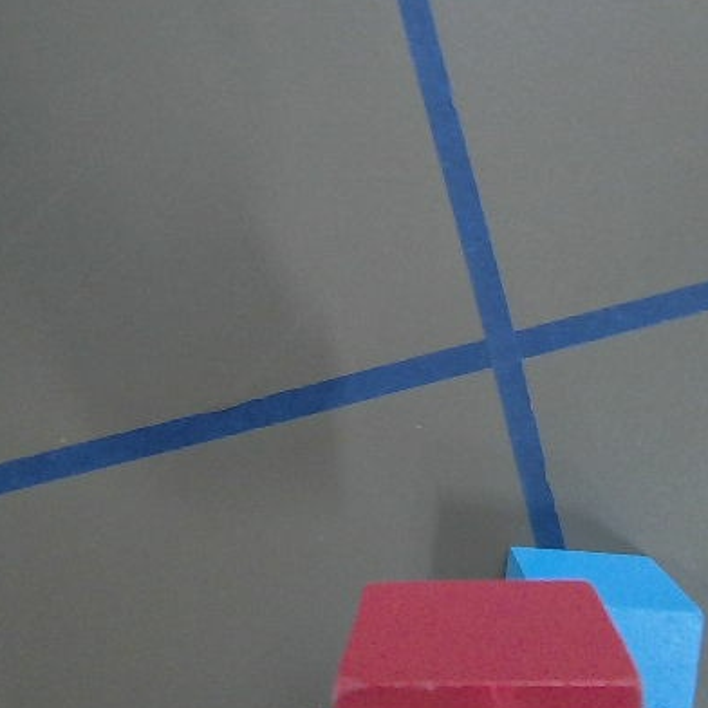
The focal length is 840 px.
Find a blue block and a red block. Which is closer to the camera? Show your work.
Blue block: at (660, 622), depth ≈ 23.8 cm
Red block: at (447, 654), depth ≈ 14.2 cm
Compare the depths: 14.2 < 23.8
Answer: red block
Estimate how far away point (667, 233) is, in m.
0.287
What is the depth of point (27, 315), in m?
0.274
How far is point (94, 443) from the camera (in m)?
0.277
